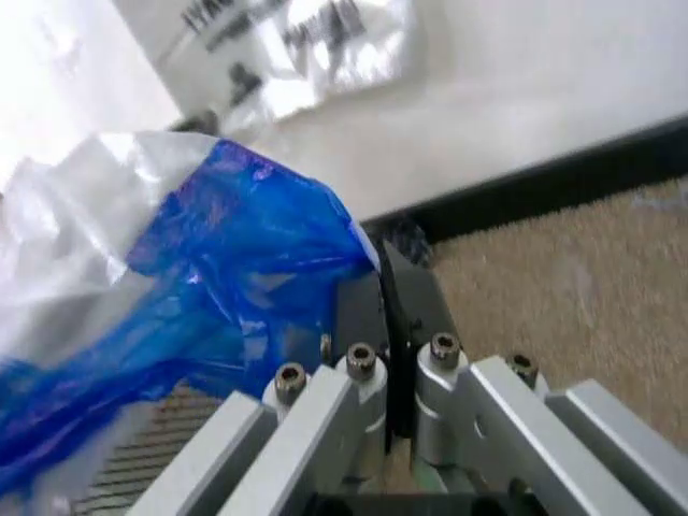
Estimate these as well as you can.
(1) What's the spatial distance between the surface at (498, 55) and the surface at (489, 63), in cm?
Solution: Roughly 0.9 centimetres.
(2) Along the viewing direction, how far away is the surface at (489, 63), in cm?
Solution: Roughly 34.0 centimetres.
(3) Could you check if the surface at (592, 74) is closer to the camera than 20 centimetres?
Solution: No.
